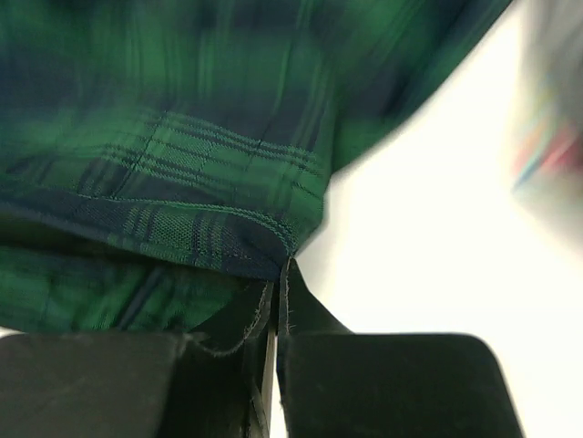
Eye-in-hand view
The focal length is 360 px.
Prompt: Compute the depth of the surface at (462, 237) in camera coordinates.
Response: 0.218 m

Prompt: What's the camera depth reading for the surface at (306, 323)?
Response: 0.083 m

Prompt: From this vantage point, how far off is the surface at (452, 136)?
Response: 0.226 m

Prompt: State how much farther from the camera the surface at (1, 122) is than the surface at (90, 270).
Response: 0.033 m

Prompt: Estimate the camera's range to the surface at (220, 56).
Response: 0.222 m

